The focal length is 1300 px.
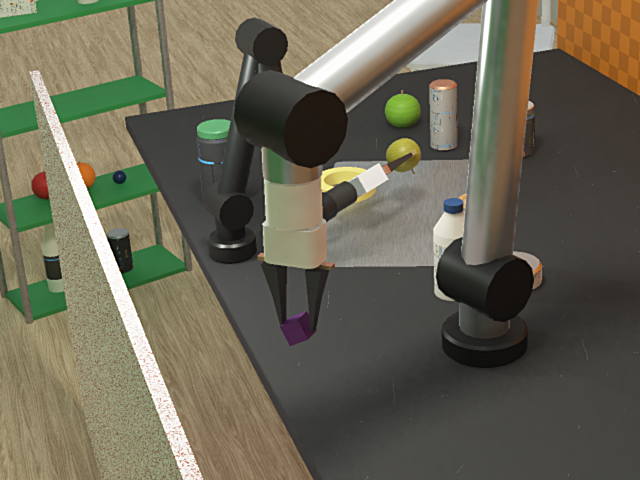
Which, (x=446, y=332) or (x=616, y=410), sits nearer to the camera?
(x=616, y=410)

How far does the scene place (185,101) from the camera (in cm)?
518.0

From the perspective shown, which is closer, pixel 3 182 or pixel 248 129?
pixel 248 129

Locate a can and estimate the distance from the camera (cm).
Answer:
(443, 115), 251.2 cm

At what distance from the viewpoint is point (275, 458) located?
2958 mm

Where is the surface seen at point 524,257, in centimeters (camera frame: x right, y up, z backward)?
(32.3, -2.8, -204.5)

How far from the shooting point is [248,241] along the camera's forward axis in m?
2.156

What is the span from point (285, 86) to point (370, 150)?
42.70 inches

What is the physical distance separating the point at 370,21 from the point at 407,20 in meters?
0.045

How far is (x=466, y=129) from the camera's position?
2.650 meters

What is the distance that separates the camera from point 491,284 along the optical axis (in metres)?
1.759

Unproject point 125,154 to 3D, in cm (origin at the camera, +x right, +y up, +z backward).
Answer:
(-70.5, 31.0, -470.0)

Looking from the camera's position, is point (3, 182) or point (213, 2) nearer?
point (3, 182)

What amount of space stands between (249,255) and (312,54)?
3.573m

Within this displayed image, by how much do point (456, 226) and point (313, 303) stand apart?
16.83 inches

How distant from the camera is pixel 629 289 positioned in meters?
2.005

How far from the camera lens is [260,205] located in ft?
7.764

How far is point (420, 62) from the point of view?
13.169 feet
